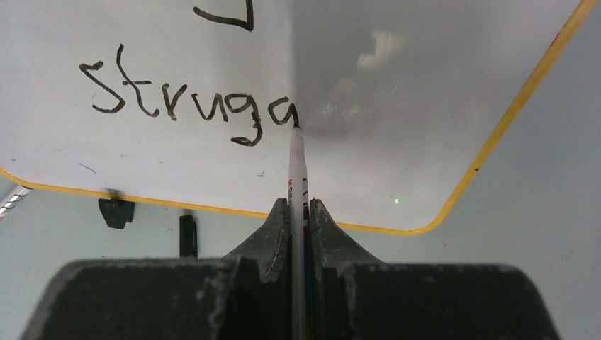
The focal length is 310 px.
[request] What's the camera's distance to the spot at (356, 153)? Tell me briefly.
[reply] About 19.0 cm from the camera.
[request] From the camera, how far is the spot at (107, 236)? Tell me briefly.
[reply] That's 26.5 cm.
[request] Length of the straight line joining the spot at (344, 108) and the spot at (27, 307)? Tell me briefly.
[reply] roughly 31.8 cm
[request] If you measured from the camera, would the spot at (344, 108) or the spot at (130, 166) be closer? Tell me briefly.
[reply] Looks like the spot at (344, 108).
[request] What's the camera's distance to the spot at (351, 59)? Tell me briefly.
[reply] It's 14.8 cm away.
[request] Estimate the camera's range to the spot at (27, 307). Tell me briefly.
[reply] Approximately 26.3 cm.
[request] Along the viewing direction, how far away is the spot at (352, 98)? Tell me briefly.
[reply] 16.4 cm, roughly.
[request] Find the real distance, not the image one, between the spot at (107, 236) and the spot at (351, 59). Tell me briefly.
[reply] Roughly 25.4 cm.
